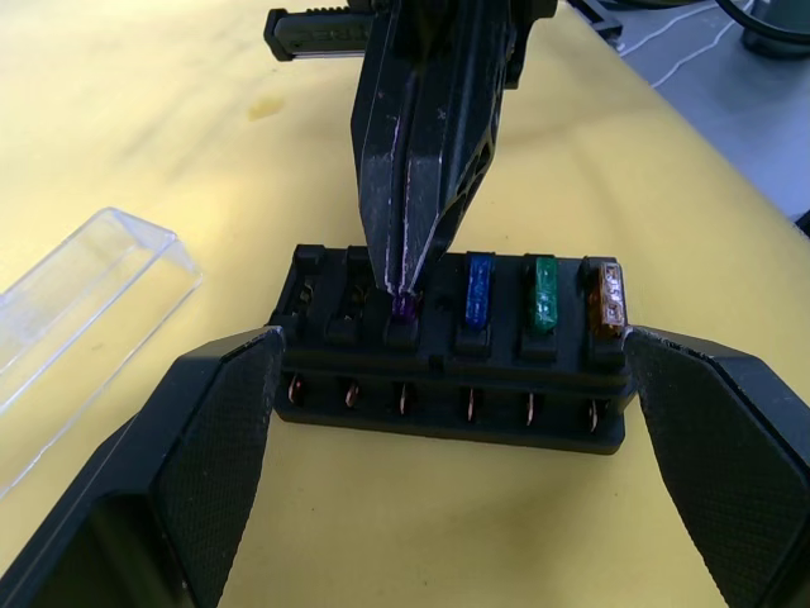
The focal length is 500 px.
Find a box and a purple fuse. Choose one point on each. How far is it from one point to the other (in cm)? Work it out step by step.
Box: pixel (456, 379), depth: about 12.6 cm
Purple fuse: pixel (401, 305), depth: about 12.6 cm
Gap in the image plane: about 2.3 cm
Depth gap = 12.6 - 12.6 = 0.0 cm
Distance = sqrt(gap in the image plane^2 + depth gap^2) = sqrt(2.3^2 + 0.0^2) = 2.3 cm
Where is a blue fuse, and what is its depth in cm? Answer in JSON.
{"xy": [479, 289], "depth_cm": 12.8}
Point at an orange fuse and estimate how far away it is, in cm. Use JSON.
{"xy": [604, 294], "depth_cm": 12.4}
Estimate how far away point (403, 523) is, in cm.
12.8
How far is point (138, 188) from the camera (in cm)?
22.2
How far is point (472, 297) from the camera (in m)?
0.127
